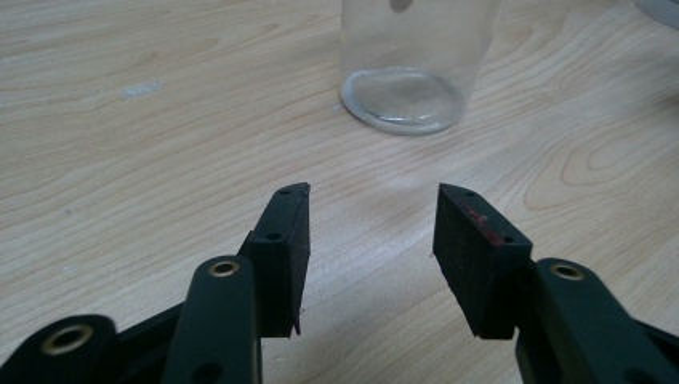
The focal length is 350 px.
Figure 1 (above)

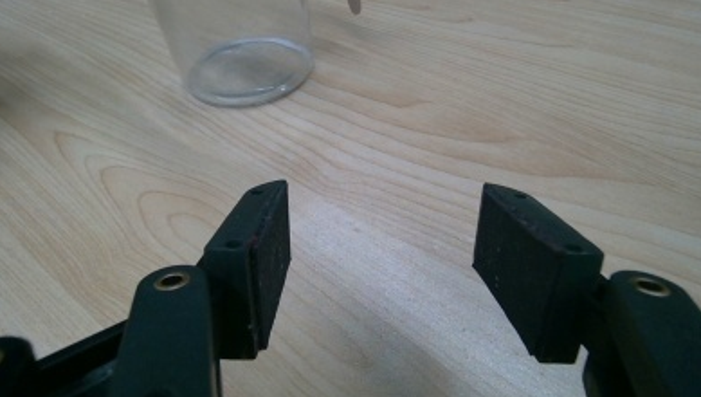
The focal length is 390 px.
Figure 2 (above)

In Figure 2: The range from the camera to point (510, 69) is 22.7 cm.
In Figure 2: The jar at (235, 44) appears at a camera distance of 18.0 cm.
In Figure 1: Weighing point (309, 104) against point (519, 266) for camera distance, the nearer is point (519, 266).
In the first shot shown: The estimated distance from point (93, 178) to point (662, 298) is 25.7 cm.
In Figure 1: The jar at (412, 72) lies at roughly 17.3 cm from the camera.
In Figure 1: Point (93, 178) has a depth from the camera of 16.9 cm.
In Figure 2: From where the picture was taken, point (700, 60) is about 22.5 cm away.
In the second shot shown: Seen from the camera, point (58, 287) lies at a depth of 14.9 cm.
